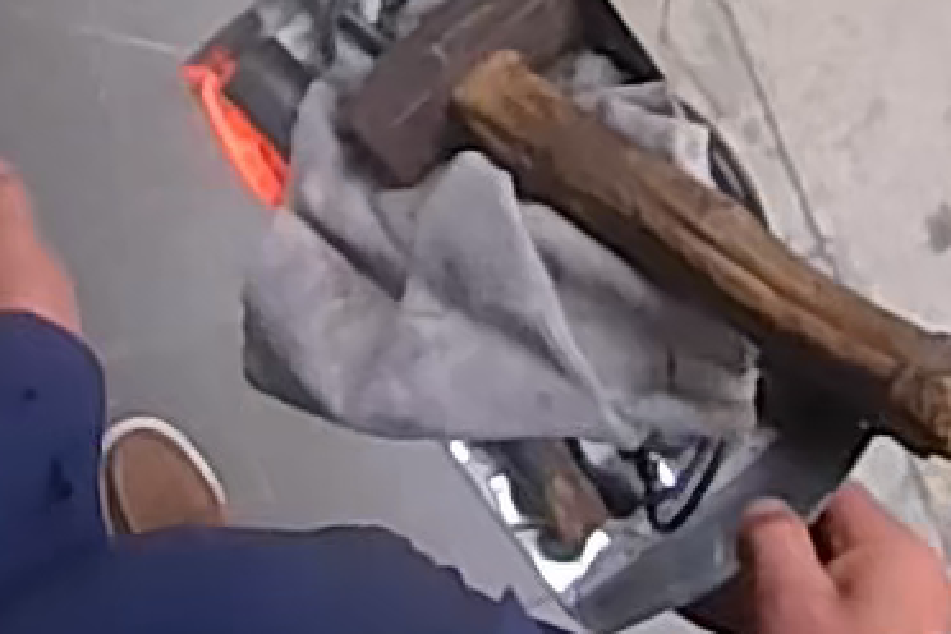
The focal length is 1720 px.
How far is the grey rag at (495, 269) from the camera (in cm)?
64.2
